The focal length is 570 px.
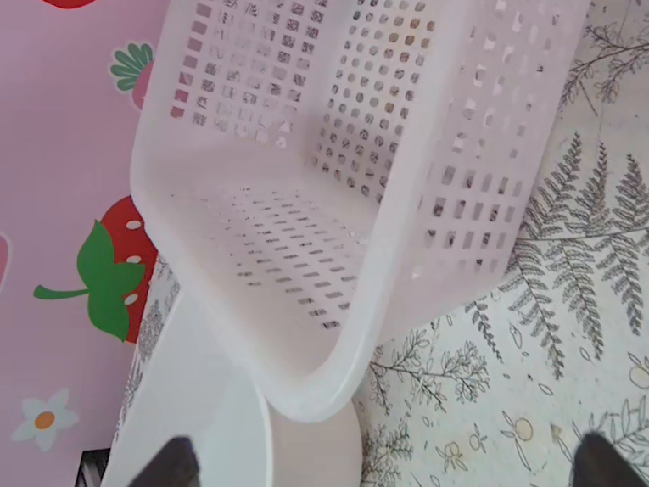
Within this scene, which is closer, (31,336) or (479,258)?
(479,258)

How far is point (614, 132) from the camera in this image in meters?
0.213

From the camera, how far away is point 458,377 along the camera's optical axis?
10.71 inches

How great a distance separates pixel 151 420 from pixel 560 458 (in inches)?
11.59

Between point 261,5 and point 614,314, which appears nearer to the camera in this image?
point 614,314

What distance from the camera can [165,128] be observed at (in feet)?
1.201

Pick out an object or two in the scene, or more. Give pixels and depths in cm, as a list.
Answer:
- perforated basket (461, 2): 14.6 cm

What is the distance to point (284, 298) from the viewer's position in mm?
243

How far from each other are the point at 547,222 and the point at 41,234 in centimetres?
55.1

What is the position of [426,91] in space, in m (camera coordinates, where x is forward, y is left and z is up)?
(0.154, -0.029, 0.040)

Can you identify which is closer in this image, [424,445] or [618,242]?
[618,242]

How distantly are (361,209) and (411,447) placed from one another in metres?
0.120

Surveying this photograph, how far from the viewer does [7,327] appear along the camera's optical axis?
642 millimetres

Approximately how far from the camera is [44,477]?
0.705 metres

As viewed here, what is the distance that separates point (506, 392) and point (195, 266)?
145 millimetres

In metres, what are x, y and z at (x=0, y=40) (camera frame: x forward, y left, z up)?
(0.564, 0.309, 0.187)

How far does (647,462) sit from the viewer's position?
0.198 meters

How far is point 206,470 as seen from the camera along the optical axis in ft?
1.526
